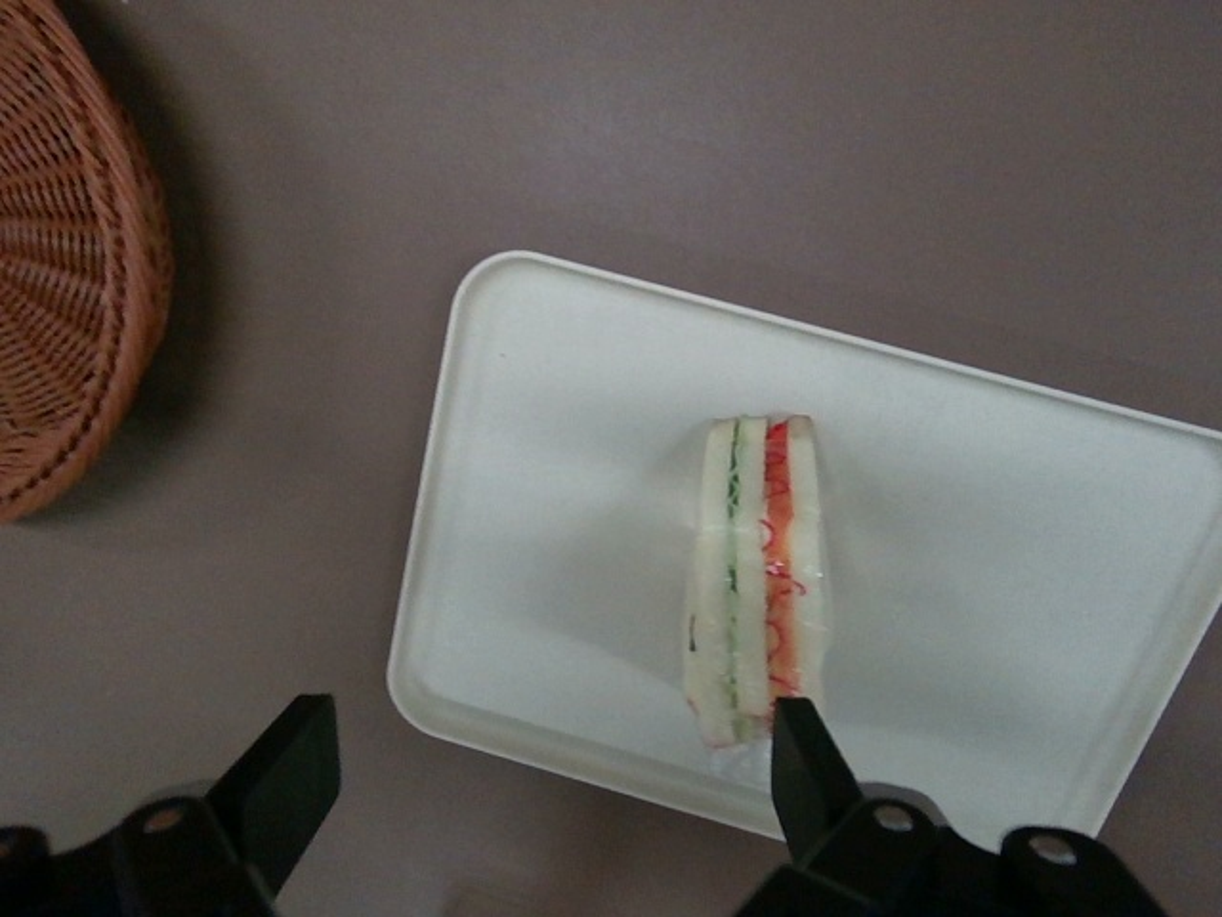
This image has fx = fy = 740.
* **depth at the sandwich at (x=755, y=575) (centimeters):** 31.4
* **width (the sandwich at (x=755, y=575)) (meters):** 0.060
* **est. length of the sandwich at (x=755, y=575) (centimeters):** 14.4
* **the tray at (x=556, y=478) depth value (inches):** 14.7
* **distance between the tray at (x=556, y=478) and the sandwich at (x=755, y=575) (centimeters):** 11.4
